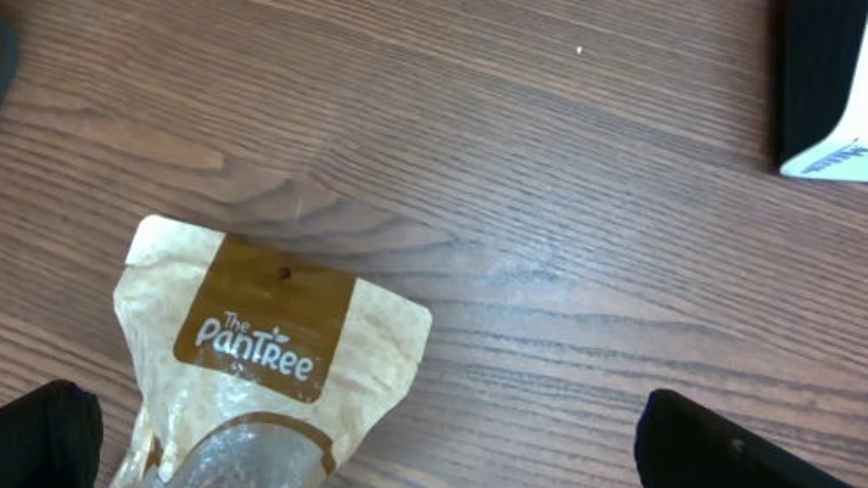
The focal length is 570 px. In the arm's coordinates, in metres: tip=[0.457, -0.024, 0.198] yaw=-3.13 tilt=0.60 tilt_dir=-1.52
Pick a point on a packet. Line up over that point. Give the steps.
Packet: at (277, 345)
Where the gripper would land: (370, 340)
Offset right in the picture ≈ -0.041 m
Offset up in the picture ≈ -0.003 m
Picture right, in the arm's axes = (cos(yaw), sin(yaw)) = (cos(-3.13), sin(-3.13)) = (-1.000, -0.012)
Picture up, in the arm's axes = (-sin(yaw), cos(yaw)) = (0.012, -1.000)
Move = offset right * picture right + offset up * picture up = -0.041 * (-1.000, -0.012) + (-0.003) * (0.012, -1.000) = (0.041, 0.003) m
Goal = tip + move = (0.457, -0.024) + (0.041, 0.003) = (0.498, -0.021) m
Distance to move = sqrt(0.041^2 + 0.003^2) = 0.041 m
Already lined up (within 0.02 m)? 0.041 >= 0.02, so no
